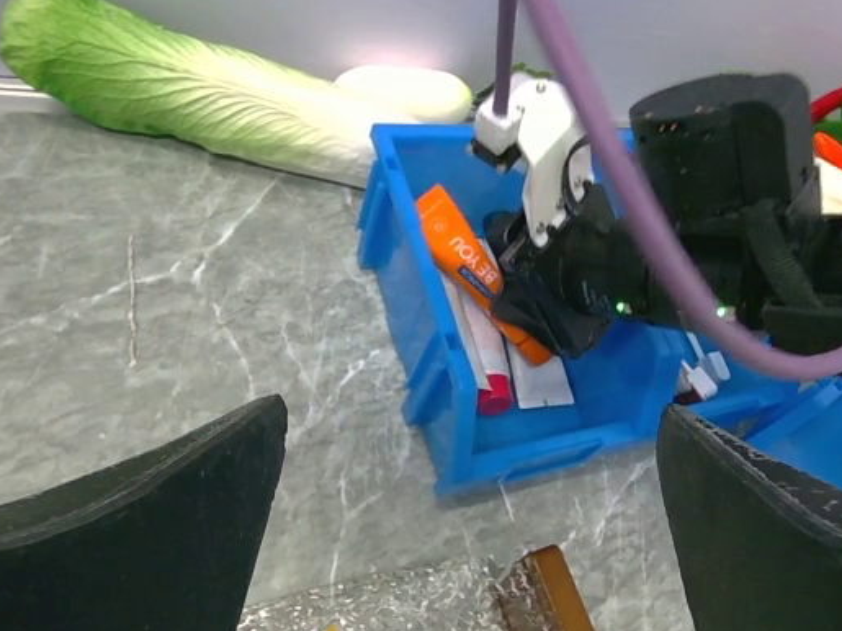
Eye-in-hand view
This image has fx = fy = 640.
What is the distance that the fingertips are from the orange-capped tube located at [458, 254] in inches? Tell me briefly. About 12.3 inches from the orange-capped tube located at [458, 254].
